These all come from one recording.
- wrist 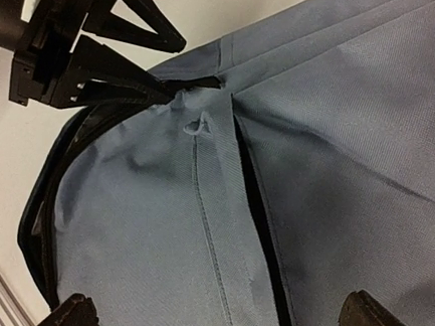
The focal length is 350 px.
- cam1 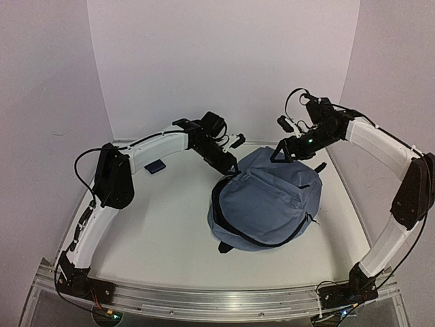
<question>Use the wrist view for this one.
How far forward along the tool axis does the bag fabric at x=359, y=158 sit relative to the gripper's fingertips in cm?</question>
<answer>9.6 cm</answer>
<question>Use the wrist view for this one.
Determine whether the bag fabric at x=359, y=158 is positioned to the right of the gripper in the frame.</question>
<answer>Yes</answer>
